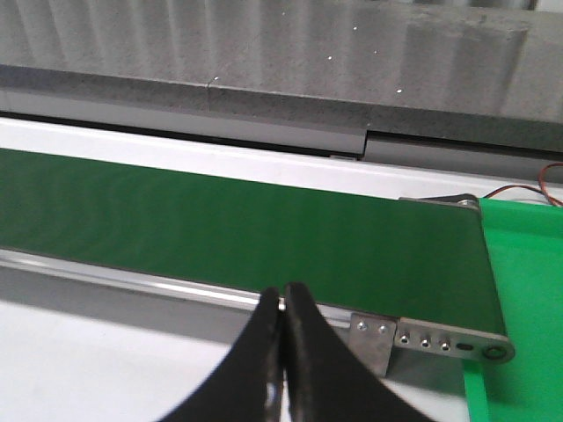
[request] Depth estimate for point (x=385, y=192), please.
[reply] 565 millimetres.
[request] Can you tell how far point (x=106, y=153) is from the camera?
[reply] 633 millimetres.
[request] ok so point (x=288, y=407) and point (x=343, y=174), which one is further away from the camera in this shot
[reply] Point (x=343, y=174).
[request] I want to know how far point (x=106, y=153) is from point (x=358, y=75).
[reply] 386 millimetres.
[request] Find the distance between point (x=56, y=120) and the camera.
[reply] 691 millimetres.
